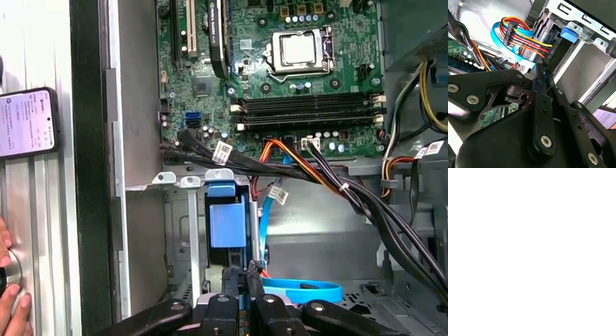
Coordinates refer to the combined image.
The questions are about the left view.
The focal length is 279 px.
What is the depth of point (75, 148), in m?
0.160
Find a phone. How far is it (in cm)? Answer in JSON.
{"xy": [28, 122], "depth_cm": 33.6}
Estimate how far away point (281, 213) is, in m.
0.322
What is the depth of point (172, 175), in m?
0.170
